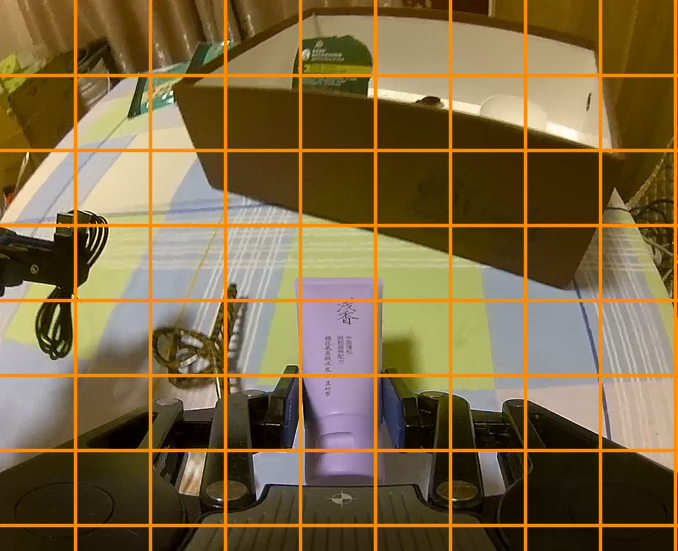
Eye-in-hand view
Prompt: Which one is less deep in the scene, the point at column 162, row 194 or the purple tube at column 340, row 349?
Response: The purple tube at column 340, row 349 is nearer the lens.

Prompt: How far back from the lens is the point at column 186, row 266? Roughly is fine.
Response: Roughly 13 inches from the viewpoint.

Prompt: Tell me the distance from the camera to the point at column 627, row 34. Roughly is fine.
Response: That's 20 inches.

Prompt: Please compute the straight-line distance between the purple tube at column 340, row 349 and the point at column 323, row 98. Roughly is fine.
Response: Approximately 7 inches.

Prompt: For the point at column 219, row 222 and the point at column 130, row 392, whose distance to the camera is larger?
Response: The point at column 219, row 222 is further away.

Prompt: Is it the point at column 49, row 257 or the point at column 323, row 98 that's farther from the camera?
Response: the point at column 323, row 98

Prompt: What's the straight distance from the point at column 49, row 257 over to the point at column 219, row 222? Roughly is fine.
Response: Close to 7 inches.

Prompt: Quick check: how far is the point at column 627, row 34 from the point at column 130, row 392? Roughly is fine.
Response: They're about 37 inches apart.

